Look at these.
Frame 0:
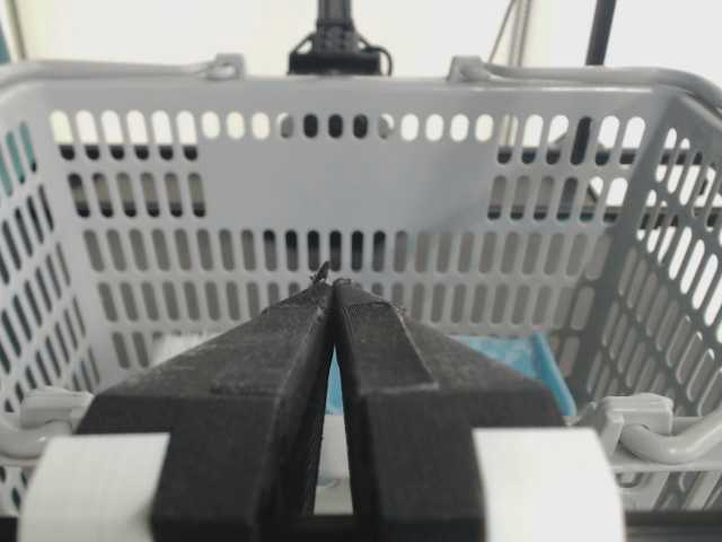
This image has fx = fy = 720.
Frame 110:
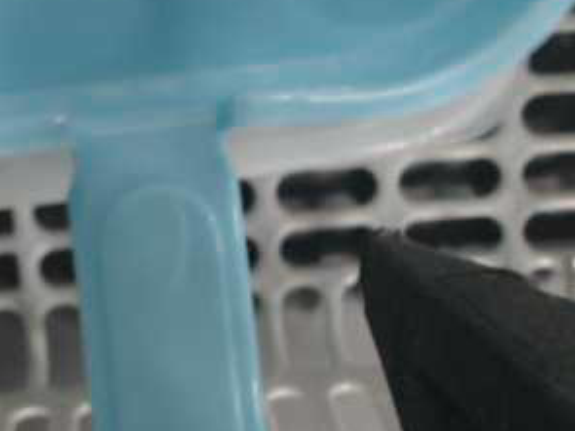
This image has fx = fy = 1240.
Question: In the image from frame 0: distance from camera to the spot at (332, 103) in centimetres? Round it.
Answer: 40 centimetres

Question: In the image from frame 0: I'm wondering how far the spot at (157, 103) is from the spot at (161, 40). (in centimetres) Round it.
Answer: 78 centimetres

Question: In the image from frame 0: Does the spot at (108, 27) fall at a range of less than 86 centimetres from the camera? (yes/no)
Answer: no

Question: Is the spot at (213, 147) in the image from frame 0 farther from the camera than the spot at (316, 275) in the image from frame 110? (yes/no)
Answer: yes

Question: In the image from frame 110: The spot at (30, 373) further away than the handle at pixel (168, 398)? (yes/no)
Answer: yes

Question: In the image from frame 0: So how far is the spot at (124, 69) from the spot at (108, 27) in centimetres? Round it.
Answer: 79 centimetres

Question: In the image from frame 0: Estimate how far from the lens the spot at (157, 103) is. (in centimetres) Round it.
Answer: 39 centimetres

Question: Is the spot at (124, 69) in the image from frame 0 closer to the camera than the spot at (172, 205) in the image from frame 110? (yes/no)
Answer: no

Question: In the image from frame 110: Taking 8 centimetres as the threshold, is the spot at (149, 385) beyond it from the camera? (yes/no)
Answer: yes

